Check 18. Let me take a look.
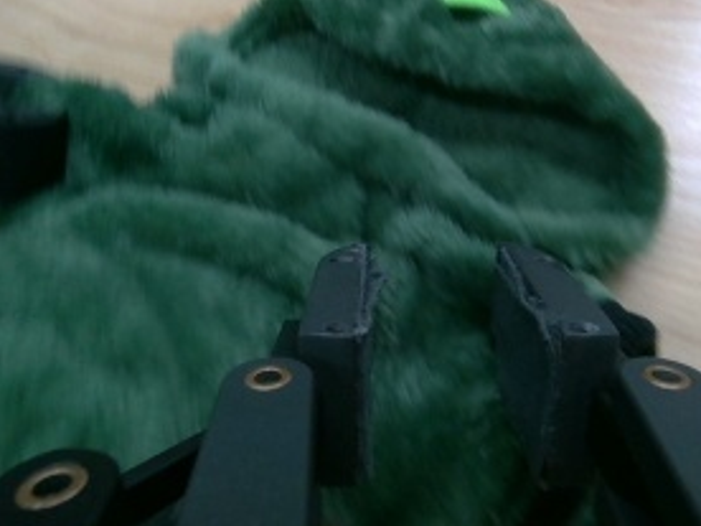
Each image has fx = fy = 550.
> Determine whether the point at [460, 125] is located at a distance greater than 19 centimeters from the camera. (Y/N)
N.
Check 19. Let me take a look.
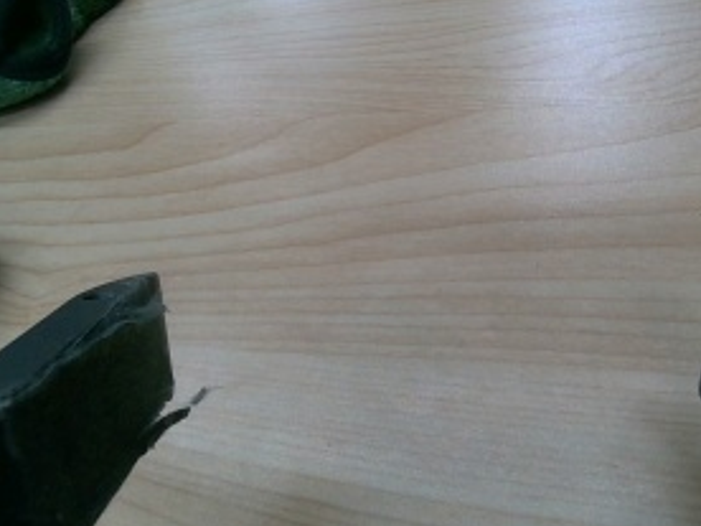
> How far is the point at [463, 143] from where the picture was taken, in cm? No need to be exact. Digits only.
16
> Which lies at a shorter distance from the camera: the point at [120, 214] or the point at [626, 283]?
point at [626, 283]
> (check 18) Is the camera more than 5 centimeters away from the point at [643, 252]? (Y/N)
Y.
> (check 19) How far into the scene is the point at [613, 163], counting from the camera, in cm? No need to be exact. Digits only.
14
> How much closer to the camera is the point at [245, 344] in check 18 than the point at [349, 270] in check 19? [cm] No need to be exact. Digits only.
4
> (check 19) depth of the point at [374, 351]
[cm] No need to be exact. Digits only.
13
